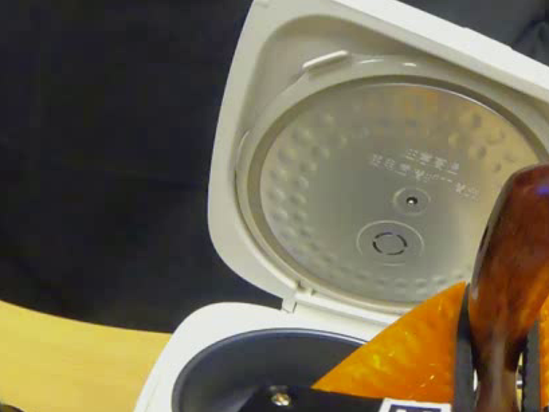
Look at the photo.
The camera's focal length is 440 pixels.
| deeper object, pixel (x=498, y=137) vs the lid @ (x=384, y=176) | the lid @ (x=384, y=176) |
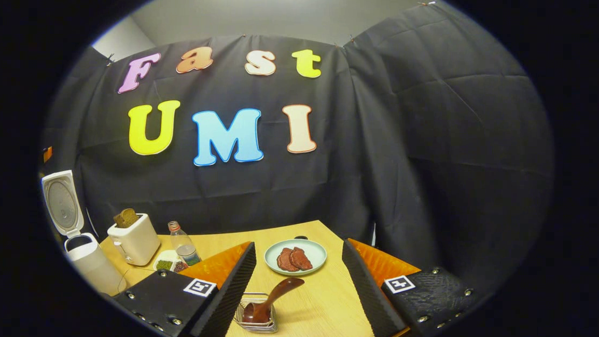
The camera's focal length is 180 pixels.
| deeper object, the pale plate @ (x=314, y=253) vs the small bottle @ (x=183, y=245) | the pale plate |
